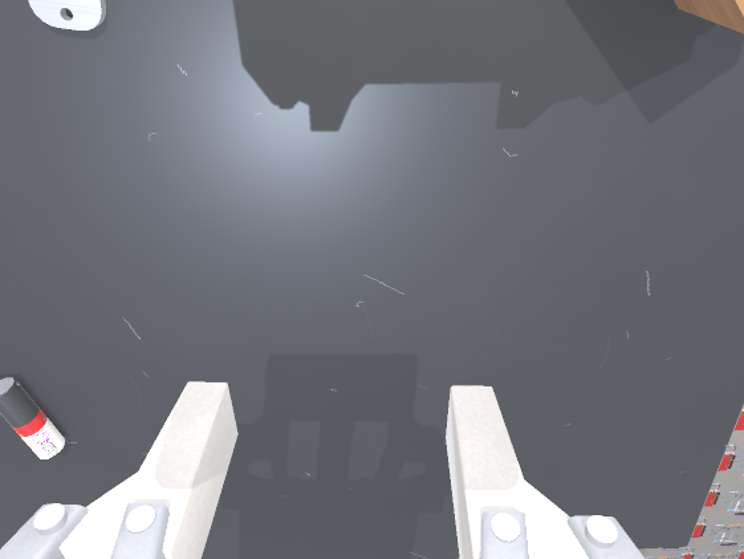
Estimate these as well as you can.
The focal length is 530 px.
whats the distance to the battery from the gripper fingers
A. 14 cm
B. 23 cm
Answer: B
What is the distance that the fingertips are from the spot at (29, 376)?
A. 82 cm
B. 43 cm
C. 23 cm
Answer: C
